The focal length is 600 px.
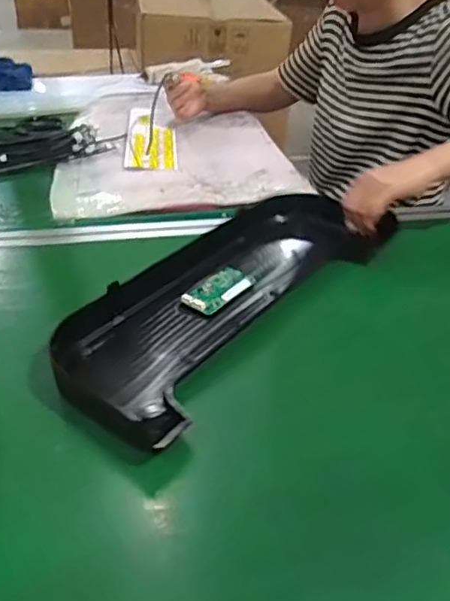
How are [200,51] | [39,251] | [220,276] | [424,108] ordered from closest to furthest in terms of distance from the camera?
1. [220,276]
2. [39,251]
3. [424,108]
4. [200,51]

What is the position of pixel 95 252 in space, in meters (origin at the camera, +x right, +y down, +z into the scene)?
(-0.184, -0.068, 0.848)

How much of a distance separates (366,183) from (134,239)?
333 mm

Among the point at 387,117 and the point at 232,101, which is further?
the point at 232,101

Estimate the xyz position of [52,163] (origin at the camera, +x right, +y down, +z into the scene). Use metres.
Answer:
(-0.308, -0.243, 1.061)

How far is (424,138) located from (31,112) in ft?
2.52

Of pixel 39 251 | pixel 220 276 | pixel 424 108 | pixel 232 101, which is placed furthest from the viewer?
pixel 232 101

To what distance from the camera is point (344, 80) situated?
1.16m

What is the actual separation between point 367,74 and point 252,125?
24.5 cm

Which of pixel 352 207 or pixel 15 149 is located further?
pixel 15 149

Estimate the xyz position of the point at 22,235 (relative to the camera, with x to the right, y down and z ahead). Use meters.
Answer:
(-0.291, -0.093, 0.853)

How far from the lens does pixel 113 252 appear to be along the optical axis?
849 millimetres

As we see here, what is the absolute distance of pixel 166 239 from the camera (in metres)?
0.86

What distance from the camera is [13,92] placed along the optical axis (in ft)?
4.51

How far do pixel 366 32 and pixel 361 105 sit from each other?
126mm

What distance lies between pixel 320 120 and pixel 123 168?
465 millimetres

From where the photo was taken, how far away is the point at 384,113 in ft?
3.65

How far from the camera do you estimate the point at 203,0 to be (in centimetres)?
211.6

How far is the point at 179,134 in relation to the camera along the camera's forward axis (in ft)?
3.85

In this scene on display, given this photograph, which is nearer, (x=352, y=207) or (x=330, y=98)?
(x=352, y=207)

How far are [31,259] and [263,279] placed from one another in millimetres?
325

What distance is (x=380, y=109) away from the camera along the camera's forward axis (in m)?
1.12

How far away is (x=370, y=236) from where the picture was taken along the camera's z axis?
0.84 m
